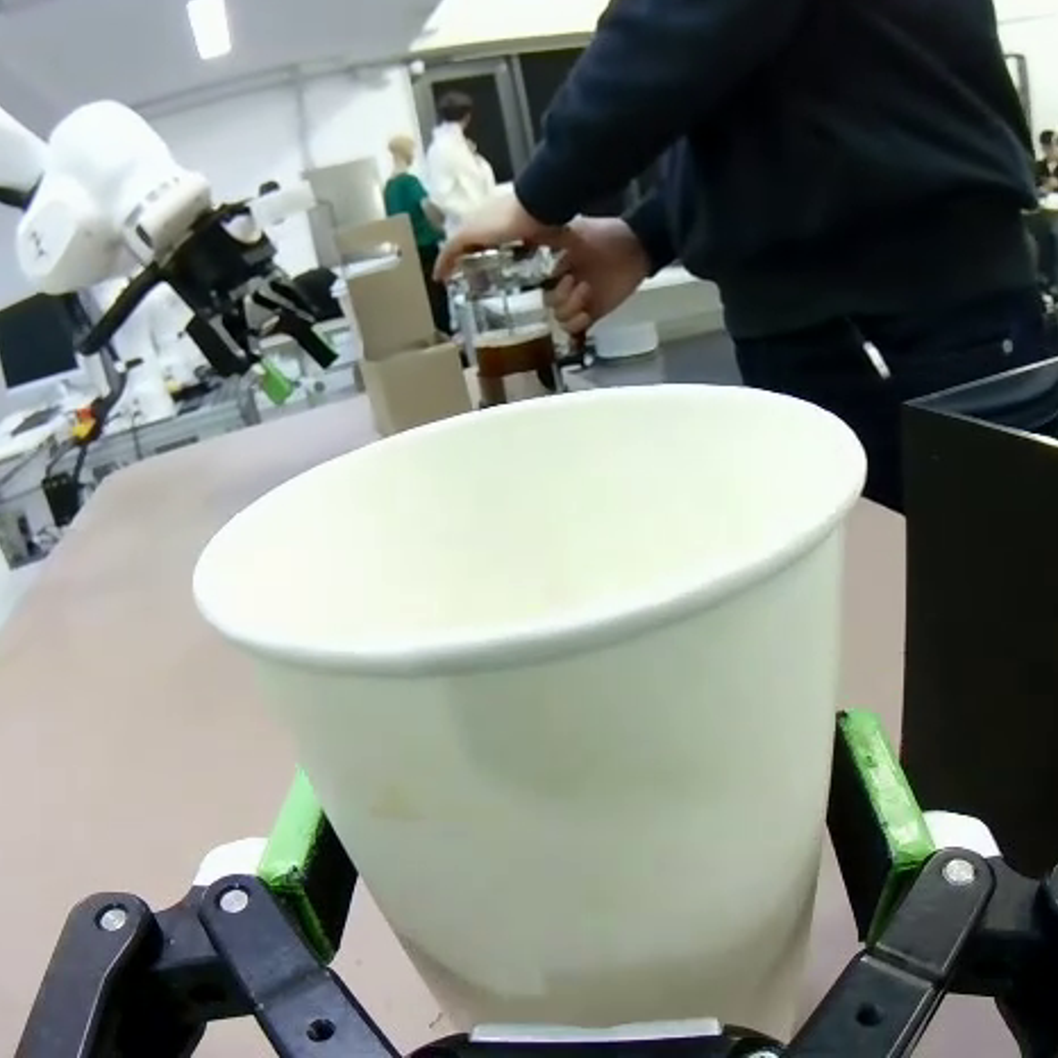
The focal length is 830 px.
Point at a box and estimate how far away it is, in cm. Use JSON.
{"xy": [416, 387], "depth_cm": 77.5}
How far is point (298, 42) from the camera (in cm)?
487.2
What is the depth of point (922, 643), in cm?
19.5
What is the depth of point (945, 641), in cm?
18.6
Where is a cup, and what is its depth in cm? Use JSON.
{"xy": [561, 734], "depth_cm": 7.1}
